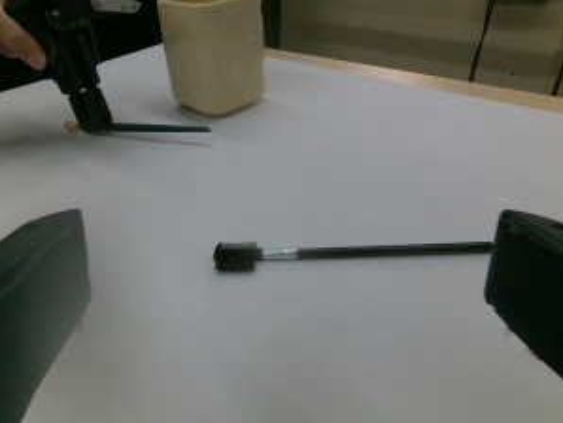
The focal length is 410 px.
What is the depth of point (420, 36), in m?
1.411
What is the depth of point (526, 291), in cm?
8.0
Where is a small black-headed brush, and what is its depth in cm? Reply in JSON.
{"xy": [237, 257], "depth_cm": 24.1}
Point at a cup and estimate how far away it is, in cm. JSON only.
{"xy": [212, 19], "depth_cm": 36.6}
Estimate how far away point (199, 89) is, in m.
0.406
